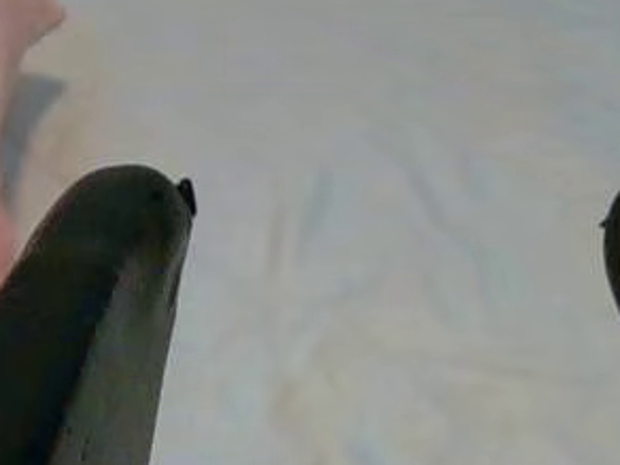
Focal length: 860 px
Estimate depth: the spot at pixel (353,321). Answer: Around 0.420 metres.
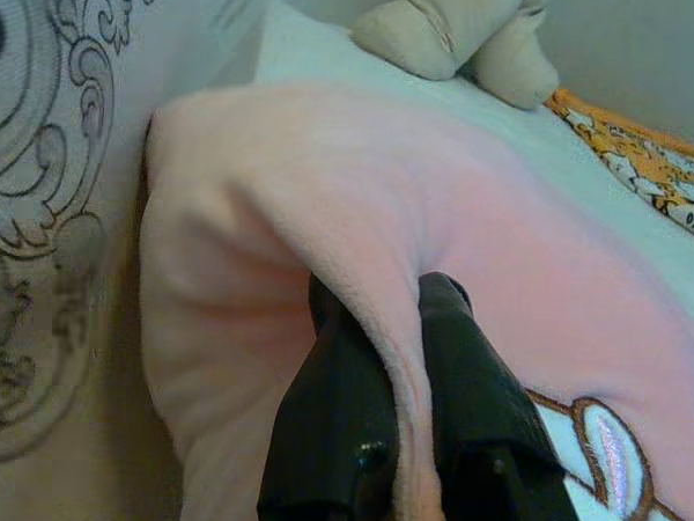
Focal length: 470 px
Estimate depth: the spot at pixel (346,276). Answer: Around 0.068 metres.
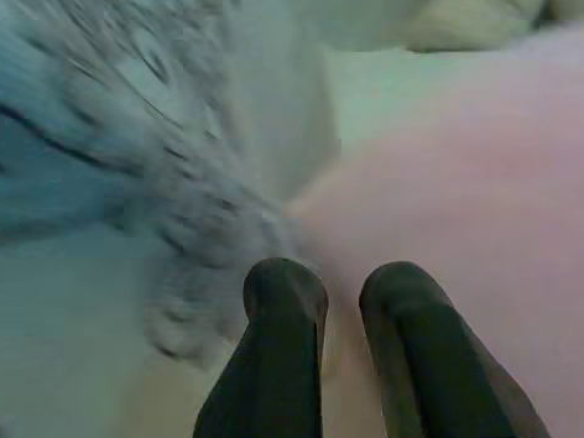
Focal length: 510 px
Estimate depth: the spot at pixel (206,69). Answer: Around 0.229 metres.
